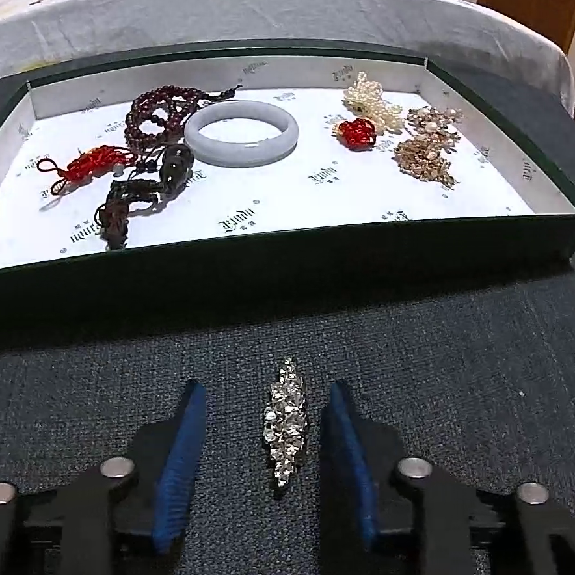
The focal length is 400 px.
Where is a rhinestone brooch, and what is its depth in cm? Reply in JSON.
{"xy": [287, 434], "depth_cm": 11.6}
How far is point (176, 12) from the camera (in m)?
0.40
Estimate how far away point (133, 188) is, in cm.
17.8
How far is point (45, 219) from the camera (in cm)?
18.1
